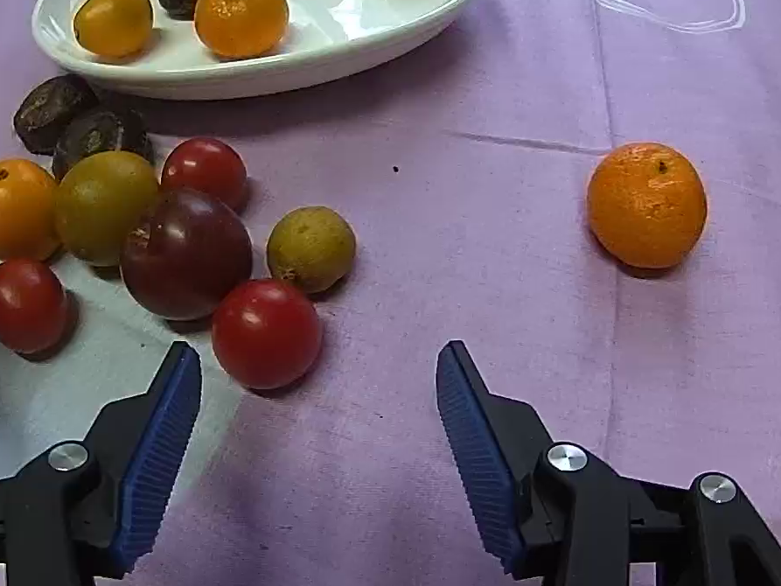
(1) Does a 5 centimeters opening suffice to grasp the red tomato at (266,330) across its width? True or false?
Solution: True
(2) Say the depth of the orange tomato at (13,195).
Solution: Estimated at 16.1 centimeters.
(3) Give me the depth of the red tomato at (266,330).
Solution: I'd estimate 13.3 centimeters.
